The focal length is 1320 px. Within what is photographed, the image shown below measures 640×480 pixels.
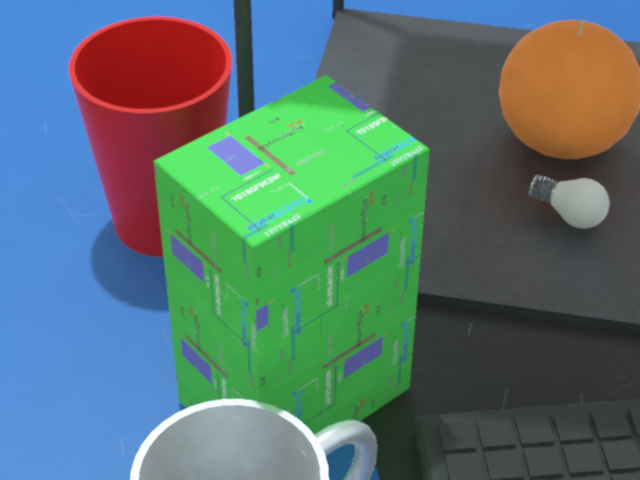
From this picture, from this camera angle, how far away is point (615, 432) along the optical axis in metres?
0.638

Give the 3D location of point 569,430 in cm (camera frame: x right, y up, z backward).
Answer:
(12.1, -9.2, -63.8)

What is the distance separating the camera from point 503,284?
724 mm

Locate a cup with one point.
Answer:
(141,137)

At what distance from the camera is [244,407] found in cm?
56.0

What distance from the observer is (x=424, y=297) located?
72.1cm

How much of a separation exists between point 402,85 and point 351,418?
277 mm

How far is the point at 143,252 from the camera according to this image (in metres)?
0.749

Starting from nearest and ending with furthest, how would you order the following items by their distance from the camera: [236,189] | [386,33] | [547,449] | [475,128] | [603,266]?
[236,189]
[547,449]
[603,266]
[475,128]
[386,33]

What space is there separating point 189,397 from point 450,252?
17.7cm

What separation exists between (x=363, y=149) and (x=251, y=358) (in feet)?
0.337

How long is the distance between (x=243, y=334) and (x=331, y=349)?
0.054 metres

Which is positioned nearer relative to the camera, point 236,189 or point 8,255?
point 236,189

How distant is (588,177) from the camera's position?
0.789m

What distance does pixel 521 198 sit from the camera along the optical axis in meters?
0.775

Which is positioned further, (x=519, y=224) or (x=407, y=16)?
(x=407, y=16)

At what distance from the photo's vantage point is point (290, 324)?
1.875ft

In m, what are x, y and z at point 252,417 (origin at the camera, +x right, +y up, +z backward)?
(-0.029, -0.076, -0.564)
